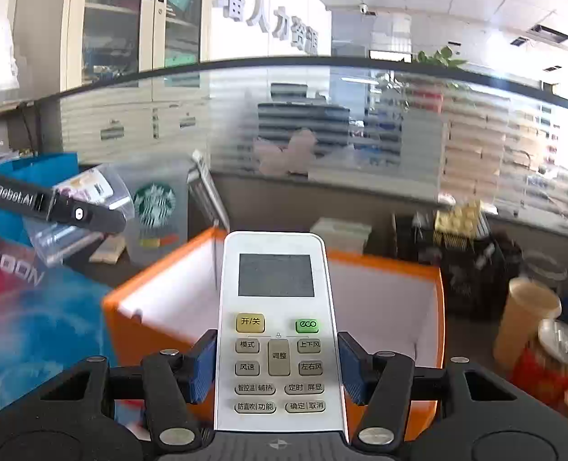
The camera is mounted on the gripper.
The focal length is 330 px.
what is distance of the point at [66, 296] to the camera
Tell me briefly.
Depth: 0.437 m.

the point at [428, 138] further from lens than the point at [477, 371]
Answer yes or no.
Yes

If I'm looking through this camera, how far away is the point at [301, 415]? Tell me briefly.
The depth is 0.100 m.

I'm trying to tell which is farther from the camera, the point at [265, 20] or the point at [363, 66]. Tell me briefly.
The point at [265, 20], by depth.

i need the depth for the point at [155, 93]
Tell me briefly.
0.639 m.

